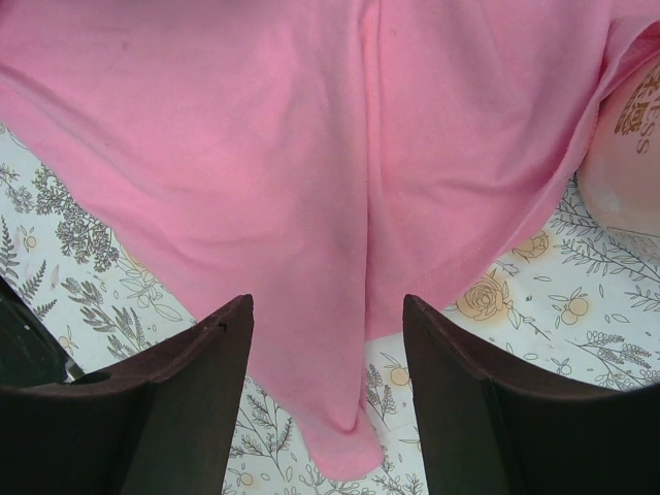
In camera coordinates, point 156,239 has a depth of 0.255 m.
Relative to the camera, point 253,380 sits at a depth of 0.256 m.
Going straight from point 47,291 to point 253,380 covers 0.160 m.
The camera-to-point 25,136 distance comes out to 0.260 m.
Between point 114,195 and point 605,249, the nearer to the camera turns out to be point 605,249.
